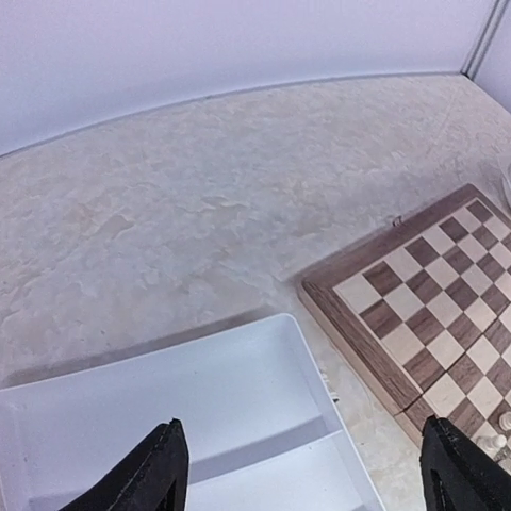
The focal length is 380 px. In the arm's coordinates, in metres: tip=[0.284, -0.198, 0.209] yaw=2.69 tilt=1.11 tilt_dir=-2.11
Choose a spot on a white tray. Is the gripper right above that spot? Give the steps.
White tray: at (272, 447)
Spot straight below the gripper: (259, 478)
Gap right in the picture ≈ 0.009 m
Gap up in the picture ≈ 0.025 m
Picture right, in the arm's axes = (cos(yaw), sin(yaw)) = (cos(2.69), sin(2.69)) = (-0.900, 0.436)
Picture up, in the arm's axes = (-sin(yaw), cos(yaw)) = (-0.436, -0.900)
Move = gap right × picture right + gap up × picture up = 0.009 × (-0.900, 0.436) + 0.025 × (-0.436, -0.900) = (-0.019, -0.019) m
New position = tip + move = (0.284, -0.198) + (-0.019, -0.019) = (0.265, -0.217) m
Distance to move = √((-0.019)² + (-0.019)²) = 0.027 m
Lined up (within 0.02 m)? 0.027 ≥ 0.02, so no
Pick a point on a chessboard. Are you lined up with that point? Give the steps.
Chessboard: at (444, 308)
Spot straight below the gripper: (259, 478)
Gap right in the picture ≈ 0.168 m
Gap up in the picture ≈ 0.147 m
Picture right, in the arm's axes = (cos(yaw), sin(yaw)) = (cos(2.69), sin(2.69)) = (-0.900, 0.436)
Picture up, in the arm's axes = (-sin(yaw), cos(yaw)) = (-0.436, -0.900)
Move = gap right × picture right + gap up × picture up = 0.168 × (-0.900, 0.436) + 0.147 × (-0.436, -0.900) = (-0.215, -0.059) m
New position = tip + move = (0.284, -0.198) + (-0.215, -0.059) = (0.069, -0.257) m
Distance to move = √((-0.215)² + (-0.059)²) = 0.223 m
Lined up (within 0.02 m)? 0.223 ≥ 0.02, so no
